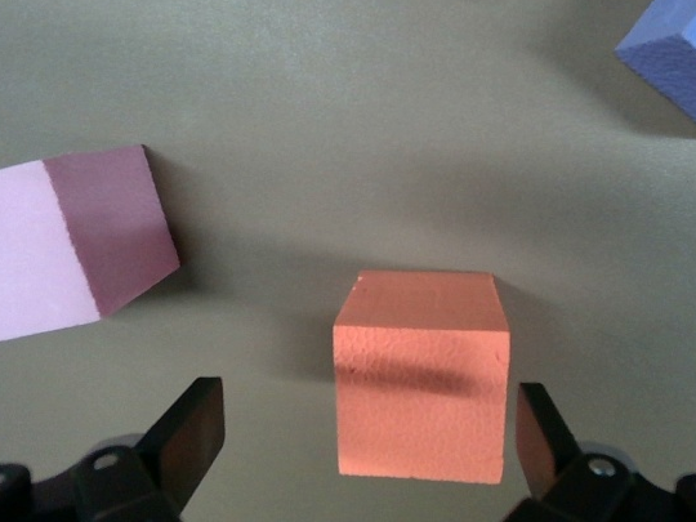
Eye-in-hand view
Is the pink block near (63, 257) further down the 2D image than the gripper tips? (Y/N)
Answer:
N
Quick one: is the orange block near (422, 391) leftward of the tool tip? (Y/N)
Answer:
N
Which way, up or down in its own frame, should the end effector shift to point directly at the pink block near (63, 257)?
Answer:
up
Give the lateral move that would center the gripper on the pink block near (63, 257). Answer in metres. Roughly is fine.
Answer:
0.11 m left
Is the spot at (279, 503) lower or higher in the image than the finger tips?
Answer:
lower
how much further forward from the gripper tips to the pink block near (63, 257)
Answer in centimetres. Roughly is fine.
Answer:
1 cm
